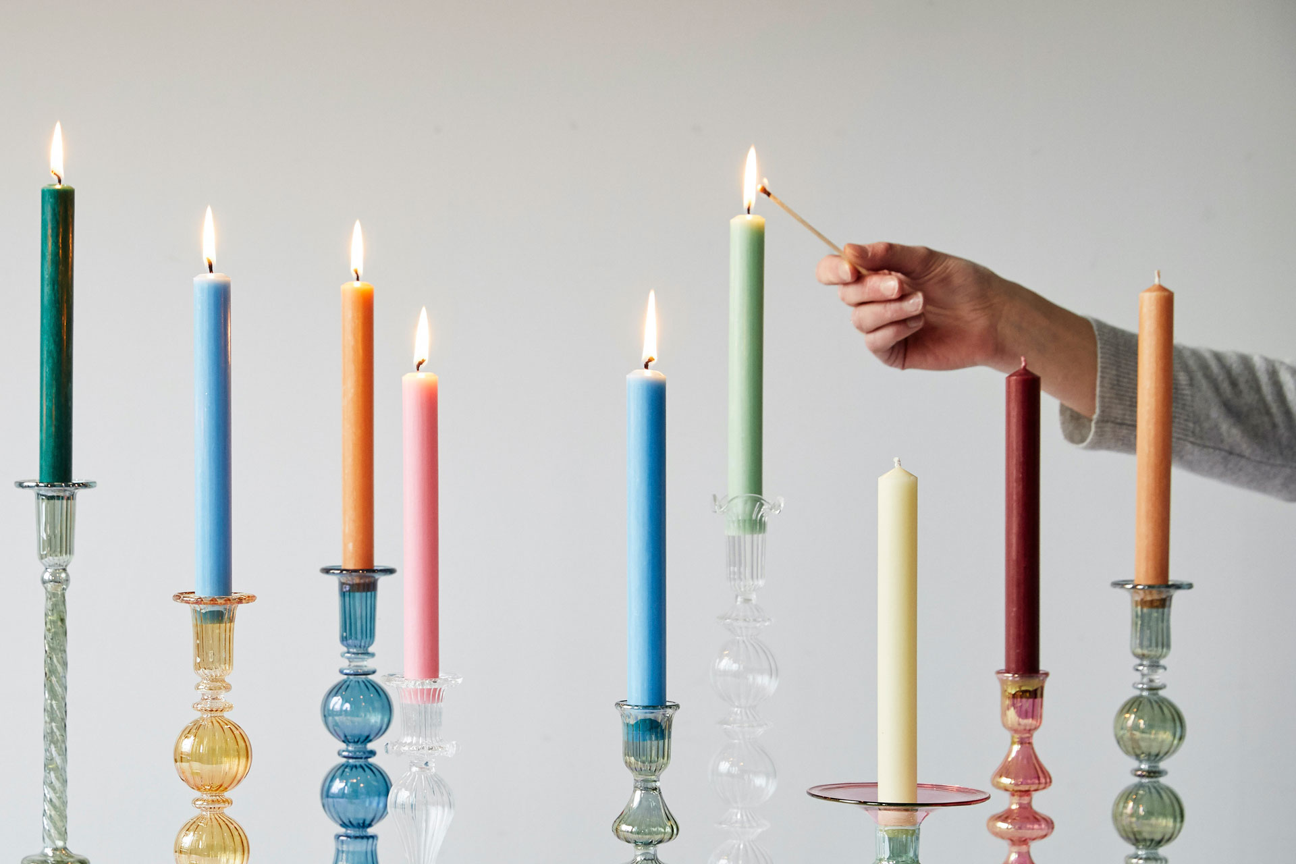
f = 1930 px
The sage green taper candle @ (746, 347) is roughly 18 mm across.
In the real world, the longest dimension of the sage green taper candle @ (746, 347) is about 227 mm.
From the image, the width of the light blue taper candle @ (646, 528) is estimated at 22 mm.
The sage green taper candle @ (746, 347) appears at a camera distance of 1143 mm.
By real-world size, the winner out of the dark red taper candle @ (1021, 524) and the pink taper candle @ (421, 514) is the pink taper candle.
